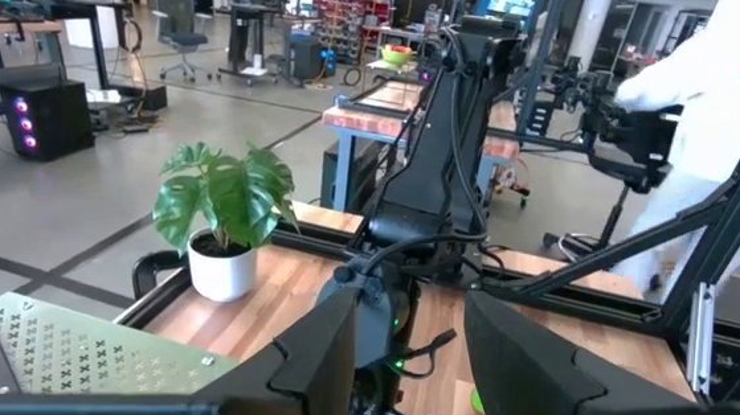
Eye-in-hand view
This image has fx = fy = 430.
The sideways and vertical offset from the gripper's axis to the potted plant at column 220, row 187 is 188mm left and 55mm down.
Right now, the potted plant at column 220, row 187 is 438mm from the gripper tips.
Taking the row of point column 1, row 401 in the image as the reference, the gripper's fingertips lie above it.
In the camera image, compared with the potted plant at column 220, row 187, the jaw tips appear lower.
